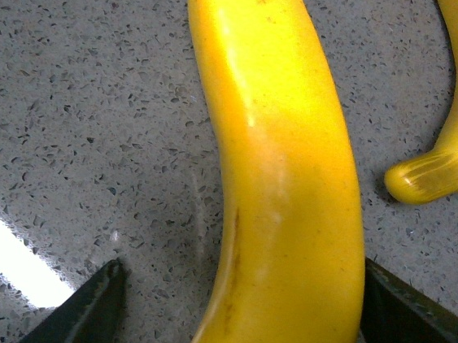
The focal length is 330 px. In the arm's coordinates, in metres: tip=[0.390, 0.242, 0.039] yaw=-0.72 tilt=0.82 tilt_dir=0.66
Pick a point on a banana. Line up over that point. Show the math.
Banana: at (280, 323)
Spot straight below the gripper: (223, 265)
Gap right in the picture ≈ 0.008 m
Gap up in the picture ≈ -0.015 m
Picture right, in the arm's axes = (cos(yaw), sin(yaw)) = (cos(-0.72), sin(-0.72)) = (0.752, -0.659)
Picture up, in the arm's axes = (-sin(yaw), cos(yaw)) = (0.659, 0.752)
Move = gap right × picture right + gap up × picture up = 0.008 × (0.752, -0.659) + (-0.015) × (0.659, 0.752) = (-0.004, -0.017) m
Target = tip + move = (0.390, 0.242) + (-0.004, -0.017) = (0.386, 0.225) m
Distance to move = √((-0.004)² + (-0.017)²) = 0.017 m
Lined up before moving (within 0.02 m)? 0.017 < 0.02, so yes
